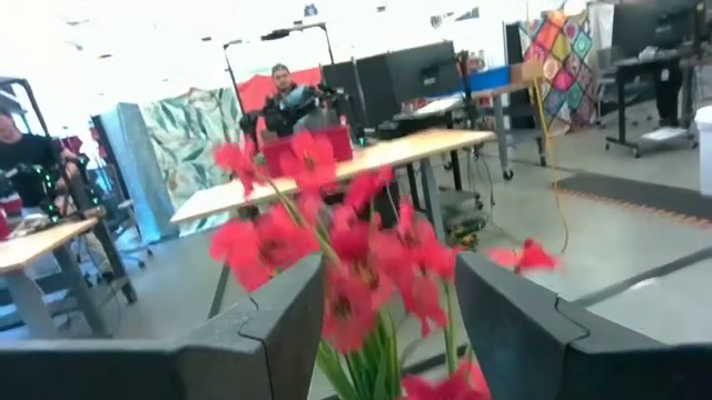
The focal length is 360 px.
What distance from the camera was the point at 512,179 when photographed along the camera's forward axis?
12.483 feet

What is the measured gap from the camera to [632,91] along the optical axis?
150.44 inches

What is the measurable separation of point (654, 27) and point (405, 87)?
2.542 metres

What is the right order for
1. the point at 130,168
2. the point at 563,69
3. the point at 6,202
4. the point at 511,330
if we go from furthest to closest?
the point at 563,69
the point at 130,168
the point at 6,202
the point at 511,330

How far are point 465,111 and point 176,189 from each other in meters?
3.537

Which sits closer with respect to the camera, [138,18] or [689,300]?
[689,300]

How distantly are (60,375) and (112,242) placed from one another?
11.451 ft

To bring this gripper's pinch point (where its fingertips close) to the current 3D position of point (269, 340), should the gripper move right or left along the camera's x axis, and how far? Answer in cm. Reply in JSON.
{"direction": "left", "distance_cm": 2.5}

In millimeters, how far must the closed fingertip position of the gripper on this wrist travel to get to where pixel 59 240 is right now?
2346

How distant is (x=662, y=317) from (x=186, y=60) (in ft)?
15.544

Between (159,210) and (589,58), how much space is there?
238.56 inches

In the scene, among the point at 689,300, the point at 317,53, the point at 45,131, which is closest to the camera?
the point at 689,300

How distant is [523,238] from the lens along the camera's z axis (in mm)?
2548

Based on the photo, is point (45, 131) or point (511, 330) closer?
point (511, 330)

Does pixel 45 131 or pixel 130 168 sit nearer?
pixel 45 131

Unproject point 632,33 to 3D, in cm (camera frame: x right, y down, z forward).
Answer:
(266.6, -165.5, 347.6)

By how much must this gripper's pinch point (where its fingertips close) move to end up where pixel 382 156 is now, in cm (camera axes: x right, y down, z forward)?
(12.6, -29.9, 203.3)

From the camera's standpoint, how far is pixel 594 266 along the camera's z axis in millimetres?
2064

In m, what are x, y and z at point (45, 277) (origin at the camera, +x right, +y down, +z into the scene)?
(-2.001, 0.472, 2.270)

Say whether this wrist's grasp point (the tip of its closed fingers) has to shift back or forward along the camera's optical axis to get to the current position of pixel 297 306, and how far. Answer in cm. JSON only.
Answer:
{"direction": "back", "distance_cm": 3.5}

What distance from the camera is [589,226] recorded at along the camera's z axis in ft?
8.268

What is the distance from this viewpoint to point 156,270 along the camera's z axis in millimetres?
3495

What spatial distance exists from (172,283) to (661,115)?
514.7cm

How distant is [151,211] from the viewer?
436.7cm

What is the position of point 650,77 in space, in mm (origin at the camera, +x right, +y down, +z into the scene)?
(3042, -1319, 3723)

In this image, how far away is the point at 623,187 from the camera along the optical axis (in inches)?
117.36

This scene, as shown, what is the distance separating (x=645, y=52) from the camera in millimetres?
3455
